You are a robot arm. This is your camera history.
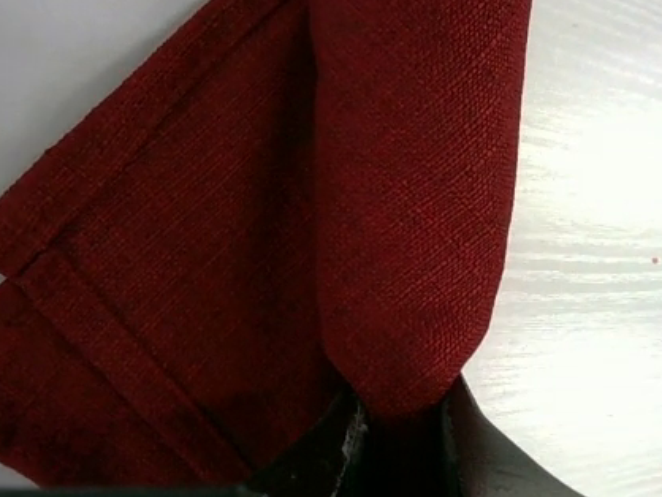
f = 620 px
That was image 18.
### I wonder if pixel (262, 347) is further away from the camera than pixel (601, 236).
No

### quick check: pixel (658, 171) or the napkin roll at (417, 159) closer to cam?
The napkin roll at (417, 159)

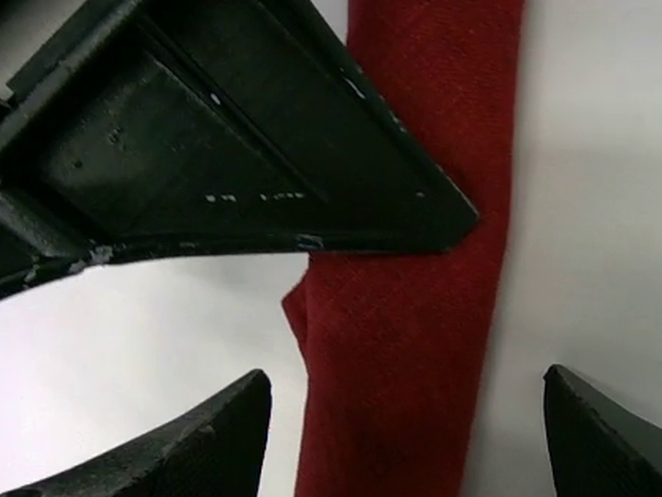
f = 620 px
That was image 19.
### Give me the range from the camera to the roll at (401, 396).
Approx. 14.7 cm

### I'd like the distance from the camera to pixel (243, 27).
Approx. 10.8 cm

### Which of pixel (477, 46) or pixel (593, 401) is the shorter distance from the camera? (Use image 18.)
Pixel (477, 46)

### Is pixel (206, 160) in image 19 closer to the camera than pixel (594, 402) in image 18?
Yes

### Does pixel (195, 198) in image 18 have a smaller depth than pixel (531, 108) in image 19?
Yes

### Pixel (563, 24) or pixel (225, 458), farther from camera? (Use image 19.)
Pixel (563, 24)

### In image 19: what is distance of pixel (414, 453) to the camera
Approx. 14.8 cm

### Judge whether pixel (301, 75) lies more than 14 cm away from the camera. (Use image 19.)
No

